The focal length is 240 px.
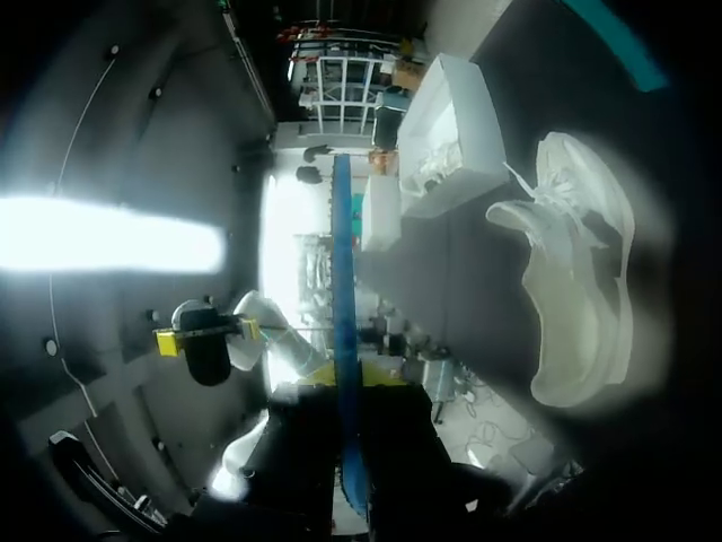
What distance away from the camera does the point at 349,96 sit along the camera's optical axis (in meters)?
3.28

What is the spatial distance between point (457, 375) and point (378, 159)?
3867mm

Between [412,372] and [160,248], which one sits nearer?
[412,372]

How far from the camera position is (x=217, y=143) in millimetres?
3003

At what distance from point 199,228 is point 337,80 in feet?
10.73

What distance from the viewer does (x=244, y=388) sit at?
4.24 metres

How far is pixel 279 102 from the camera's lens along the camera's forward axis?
12.772ft

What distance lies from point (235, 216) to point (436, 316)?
4.47 m

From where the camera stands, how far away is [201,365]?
262mm

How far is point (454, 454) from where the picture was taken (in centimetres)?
154.8

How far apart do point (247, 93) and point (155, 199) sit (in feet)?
8.56

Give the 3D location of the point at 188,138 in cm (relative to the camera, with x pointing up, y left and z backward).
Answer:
(183.8, 226.0, -229.9)

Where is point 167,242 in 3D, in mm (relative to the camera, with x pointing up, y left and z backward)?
(382, 2351, -2319)

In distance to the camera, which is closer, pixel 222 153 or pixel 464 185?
pixel 464 185

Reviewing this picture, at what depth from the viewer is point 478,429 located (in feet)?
4.31

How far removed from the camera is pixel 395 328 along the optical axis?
3136 mm

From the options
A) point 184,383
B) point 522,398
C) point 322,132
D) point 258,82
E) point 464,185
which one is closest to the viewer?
point 522,398
